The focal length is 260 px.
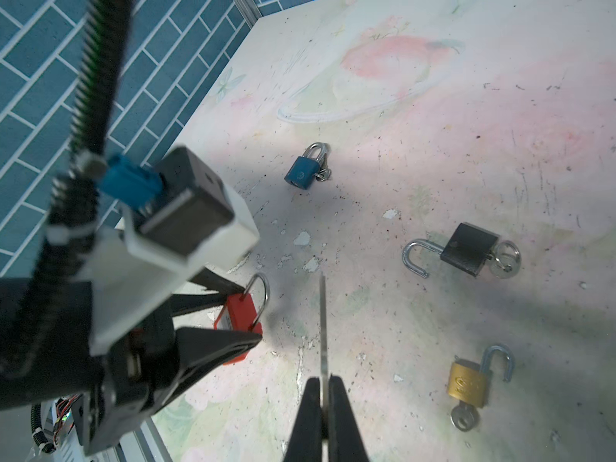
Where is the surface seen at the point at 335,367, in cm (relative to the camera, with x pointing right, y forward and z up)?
(2.4, 21.6, -10.9)

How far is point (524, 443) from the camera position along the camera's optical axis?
0.142 meters

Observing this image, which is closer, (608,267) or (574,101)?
(608,267)

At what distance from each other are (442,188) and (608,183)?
10.8 centimetres

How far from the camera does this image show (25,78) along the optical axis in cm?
49.7

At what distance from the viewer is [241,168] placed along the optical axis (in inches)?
16.95

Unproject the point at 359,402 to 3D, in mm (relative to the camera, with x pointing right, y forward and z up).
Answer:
(40, 196, -125)

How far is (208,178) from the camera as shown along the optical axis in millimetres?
112

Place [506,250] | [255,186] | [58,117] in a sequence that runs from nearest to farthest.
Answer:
[506,250], [255,186], [58,117]

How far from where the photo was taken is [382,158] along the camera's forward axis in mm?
290

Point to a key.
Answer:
[322,320]

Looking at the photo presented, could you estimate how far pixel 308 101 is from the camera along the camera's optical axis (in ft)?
1.365

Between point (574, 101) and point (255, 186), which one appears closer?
point (574, 101)

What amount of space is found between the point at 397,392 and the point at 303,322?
0.101 m

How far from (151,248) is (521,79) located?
334 mm

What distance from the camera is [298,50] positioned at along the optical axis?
0.508 m

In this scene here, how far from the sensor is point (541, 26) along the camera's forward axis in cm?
26.0

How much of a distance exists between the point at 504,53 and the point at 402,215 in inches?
7.79
